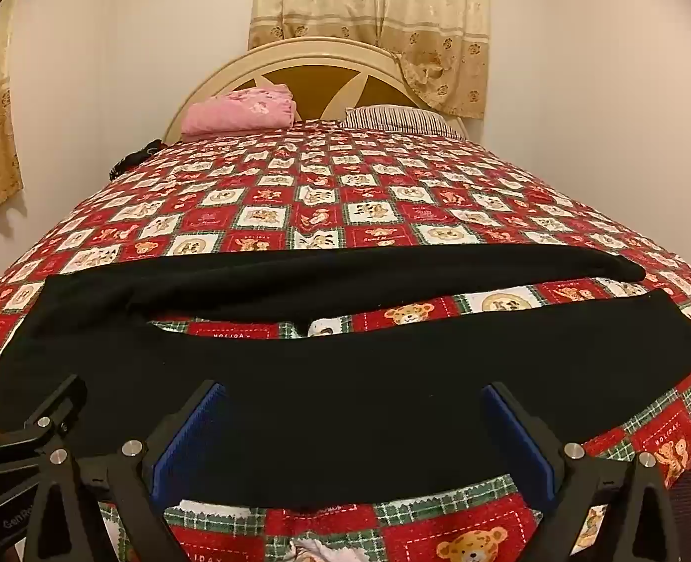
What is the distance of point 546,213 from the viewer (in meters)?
0.52

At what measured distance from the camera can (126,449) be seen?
2.36 inches

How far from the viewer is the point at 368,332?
0.24 m

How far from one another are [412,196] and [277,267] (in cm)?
33.5

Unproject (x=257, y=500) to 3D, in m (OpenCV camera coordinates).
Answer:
(-0.052, 0.127, 0.139)

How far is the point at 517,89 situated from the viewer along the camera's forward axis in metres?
1.48

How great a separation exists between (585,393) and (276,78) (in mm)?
1958

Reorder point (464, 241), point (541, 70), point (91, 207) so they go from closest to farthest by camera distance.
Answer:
point (464, 241) < point (91, 207) < point (541, 70)

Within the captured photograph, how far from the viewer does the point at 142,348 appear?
0.22 meters

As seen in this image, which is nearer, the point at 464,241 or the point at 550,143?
the point at 464,241

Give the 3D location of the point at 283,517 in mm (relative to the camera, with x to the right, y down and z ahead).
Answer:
(-36, 135, 133)

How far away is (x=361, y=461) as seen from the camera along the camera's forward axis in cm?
16.0

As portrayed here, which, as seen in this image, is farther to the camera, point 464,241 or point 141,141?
point 141,141

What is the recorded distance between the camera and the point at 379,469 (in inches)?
6.12

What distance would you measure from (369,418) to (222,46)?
2111mm

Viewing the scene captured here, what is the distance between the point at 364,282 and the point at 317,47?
1812 millimetres

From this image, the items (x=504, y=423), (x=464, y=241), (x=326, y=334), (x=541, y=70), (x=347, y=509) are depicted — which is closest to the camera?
(x=504, y=423)

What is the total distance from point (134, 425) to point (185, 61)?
7.031ft

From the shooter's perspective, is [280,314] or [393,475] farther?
[280,314]

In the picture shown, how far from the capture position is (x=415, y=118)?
4.628 ft

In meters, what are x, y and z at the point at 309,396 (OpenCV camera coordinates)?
(-0.025, 0.079, 0.198)

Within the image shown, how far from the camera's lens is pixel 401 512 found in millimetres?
134

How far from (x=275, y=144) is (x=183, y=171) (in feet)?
1.09
